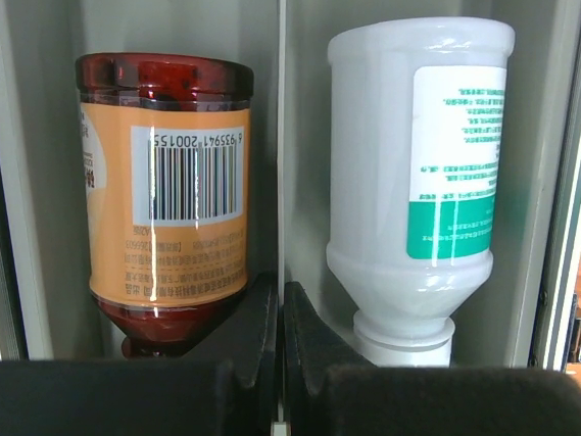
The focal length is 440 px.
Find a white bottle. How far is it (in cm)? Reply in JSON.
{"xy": [417, 67], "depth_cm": 9.9}
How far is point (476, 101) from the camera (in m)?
0.102
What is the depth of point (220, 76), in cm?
10.3
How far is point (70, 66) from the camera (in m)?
0.130
